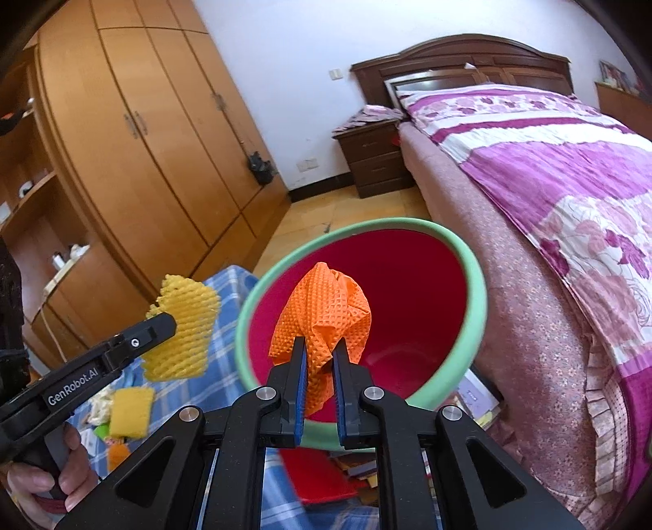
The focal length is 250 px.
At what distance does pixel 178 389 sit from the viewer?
0.845ft

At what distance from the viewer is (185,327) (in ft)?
0.542

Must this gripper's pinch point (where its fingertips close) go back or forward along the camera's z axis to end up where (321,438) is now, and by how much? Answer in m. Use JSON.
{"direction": "forward", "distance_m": 0.030}

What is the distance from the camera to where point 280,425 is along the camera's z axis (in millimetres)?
67

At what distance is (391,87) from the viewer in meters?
1.360

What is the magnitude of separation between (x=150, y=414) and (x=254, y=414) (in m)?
0.296

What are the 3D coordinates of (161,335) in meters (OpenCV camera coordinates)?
(-0.106, 0.037, 0.141)

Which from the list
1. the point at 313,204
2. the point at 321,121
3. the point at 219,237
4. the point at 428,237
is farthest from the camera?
the point at 313,204

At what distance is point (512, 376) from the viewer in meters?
0.265

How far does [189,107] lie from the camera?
3.550 ft

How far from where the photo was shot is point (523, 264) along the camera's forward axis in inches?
12.12

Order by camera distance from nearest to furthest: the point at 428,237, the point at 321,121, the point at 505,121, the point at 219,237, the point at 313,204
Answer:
the point at 428,237
the point at 505,121
the point at 219,237
the point at 321,121
the point at 313,204

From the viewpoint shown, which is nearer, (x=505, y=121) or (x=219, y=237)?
(x=505, y=121)

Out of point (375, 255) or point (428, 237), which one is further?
point (375, 255)

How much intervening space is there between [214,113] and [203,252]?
978 millimetres

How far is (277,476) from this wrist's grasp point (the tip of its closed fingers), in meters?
0.127

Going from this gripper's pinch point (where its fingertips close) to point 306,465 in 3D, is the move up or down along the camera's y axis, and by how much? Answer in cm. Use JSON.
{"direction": "down", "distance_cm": 16.6}

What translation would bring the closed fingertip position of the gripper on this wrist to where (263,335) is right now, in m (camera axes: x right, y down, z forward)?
(-0.066, 0.027, 0.147)

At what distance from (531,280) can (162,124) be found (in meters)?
1.497

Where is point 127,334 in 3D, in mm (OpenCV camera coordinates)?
(-115, 33, 115)

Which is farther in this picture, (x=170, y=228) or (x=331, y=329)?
(x=170, y=228)

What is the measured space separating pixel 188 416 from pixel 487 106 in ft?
5.731

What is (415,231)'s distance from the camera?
0.257 metres

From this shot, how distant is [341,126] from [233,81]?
1.005m

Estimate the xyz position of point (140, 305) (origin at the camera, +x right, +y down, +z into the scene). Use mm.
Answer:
(-744, 111, 845)

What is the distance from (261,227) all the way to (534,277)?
64.14 inches

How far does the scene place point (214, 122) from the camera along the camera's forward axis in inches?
51.27
